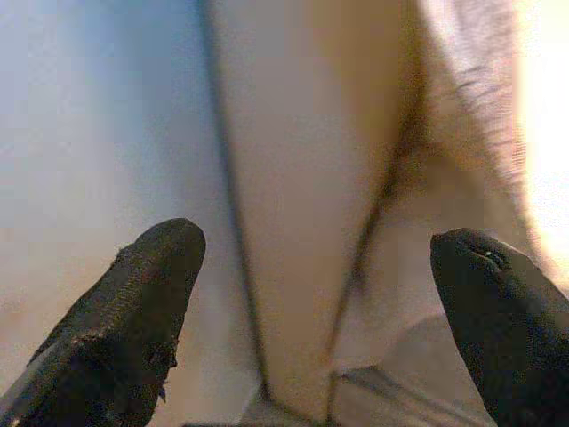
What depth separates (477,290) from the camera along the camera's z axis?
7.8 centimetres

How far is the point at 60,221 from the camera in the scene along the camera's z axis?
0.21 m

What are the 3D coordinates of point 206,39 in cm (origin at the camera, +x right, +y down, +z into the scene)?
(-6.3, -13.5, 27.9)

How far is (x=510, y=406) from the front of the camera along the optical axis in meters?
0.07

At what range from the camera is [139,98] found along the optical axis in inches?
9.42

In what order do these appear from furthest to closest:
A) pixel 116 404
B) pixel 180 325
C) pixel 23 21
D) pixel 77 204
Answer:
pixel 77 204, pixel 23 21, pixel 180 325, pixel 116 404

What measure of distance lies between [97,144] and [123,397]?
19.5 cm

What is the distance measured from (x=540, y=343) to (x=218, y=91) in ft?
0.97

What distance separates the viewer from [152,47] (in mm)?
237

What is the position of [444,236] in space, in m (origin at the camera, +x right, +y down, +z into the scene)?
(0.041, 0.006, 0.094)

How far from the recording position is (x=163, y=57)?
9.72 inches

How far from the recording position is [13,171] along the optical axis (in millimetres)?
181

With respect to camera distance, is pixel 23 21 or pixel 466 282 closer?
pixel 466 282

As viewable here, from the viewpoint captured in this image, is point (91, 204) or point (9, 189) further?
point (91, 204)

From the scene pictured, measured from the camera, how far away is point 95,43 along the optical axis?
202 mm

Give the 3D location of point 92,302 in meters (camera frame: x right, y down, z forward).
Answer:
(-0.034, 0.016, 0.063)

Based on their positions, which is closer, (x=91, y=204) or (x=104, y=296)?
(x=104, y=296)

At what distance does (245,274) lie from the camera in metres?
0.46

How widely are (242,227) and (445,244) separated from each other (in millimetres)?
333

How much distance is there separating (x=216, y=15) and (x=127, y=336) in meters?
0.27

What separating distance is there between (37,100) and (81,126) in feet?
0.09

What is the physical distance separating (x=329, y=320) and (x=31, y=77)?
36.9 centimetres

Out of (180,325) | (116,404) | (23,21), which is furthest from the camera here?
(23,21)
